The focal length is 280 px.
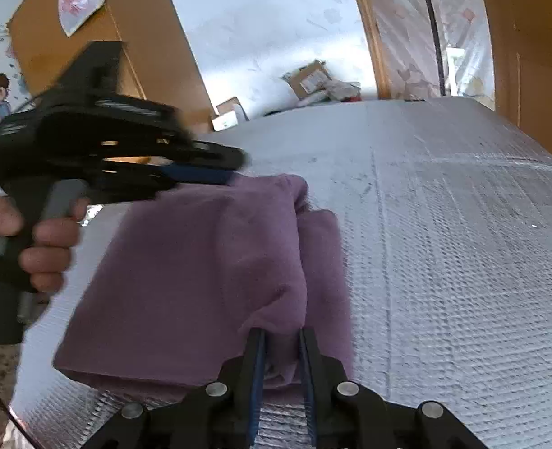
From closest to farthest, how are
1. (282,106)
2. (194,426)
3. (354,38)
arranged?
(194,426), (354,38), (282,106)

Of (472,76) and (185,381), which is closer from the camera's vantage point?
(185,381)

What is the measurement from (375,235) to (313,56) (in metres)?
1.393

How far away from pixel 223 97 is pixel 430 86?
128.8 cm

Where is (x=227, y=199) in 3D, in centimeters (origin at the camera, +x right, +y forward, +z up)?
(-3.7, 21.1, 2.0)

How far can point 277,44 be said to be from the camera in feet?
4.148

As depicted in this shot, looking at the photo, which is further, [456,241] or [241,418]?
[456,241]

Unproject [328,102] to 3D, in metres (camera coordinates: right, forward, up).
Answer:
(0.242, 1.200, 0.580)

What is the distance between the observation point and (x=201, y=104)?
1.446 meters

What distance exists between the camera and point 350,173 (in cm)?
30.9

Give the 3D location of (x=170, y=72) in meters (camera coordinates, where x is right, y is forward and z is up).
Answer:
(-0.525, 1.175, 0.782)

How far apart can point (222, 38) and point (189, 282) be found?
5.194 feet

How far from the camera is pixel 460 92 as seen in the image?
4.478 ft

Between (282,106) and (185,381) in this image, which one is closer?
(185,381)

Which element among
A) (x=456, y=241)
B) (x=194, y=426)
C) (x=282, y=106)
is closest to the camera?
(x=194, y=426)

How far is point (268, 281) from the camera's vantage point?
0.448 ft

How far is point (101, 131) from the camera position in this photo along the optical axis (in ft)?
0.401

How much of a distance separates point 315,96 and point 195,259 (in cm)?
124.2

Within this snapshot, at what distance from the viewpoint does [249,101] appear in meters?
1.507

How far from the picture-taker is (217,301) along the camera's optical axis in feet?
0.515

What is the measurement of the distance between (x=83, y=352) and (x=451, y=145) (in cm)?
45.6

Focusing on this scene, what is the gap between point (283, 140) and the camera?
18.42 inches

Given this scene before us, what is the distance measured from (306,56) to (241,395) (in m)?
1.544
